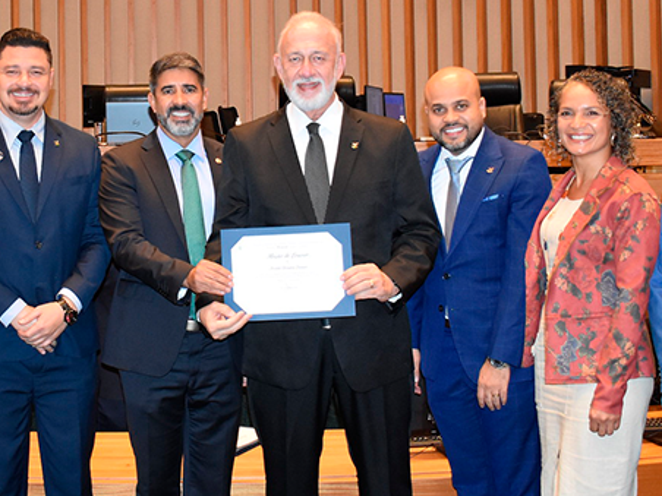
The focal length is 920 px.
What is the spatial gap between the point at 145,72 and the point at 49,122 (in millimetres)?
4809

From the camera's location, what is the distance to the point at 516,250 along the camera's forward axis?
2.68 m

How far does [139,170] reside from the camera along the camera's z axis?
2632 mm

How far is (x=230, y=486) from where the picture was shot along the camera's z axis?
107 inches

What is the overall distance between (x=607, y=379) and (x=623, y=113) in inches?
28.0

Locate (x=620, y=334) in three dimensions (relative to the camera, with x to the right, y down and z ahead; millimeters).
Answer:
(717, 214, 2429)

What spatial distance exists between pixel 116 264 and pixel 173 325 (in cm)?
24

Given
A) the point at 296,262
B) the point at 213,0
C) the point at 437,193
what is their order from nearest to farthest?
the point at 296,262, the point at 437,193, the point at 213,0

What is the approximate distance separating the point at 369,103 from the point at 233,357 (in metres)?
2.44

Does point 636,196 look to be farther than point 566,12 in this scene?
No

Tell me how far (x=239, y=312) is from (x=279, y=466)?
0.42 metres

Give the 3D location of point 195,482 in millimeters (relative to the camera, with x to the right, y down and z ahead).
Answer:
(-382, 659, 2574)

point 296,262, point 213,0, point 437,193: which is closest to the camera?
point 296,262

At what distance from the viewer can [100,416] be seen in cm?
380

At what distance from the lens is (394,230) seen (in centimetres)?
250

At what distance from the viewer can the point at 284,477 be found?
240cm

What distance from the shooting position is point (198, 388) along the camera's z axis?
2567 millimetres

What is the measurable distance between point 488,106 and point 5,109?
3229mm

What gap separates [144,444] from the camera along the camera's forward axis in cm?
252

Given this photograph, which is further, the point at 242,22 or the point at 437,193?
the point at 242,22

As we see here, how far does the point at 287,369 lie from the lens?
93.2 inches

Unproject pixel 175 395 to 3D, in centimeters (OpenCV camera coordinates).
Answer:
(-44, 41, 254)

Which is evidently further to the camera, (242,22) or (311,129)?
(242,22)
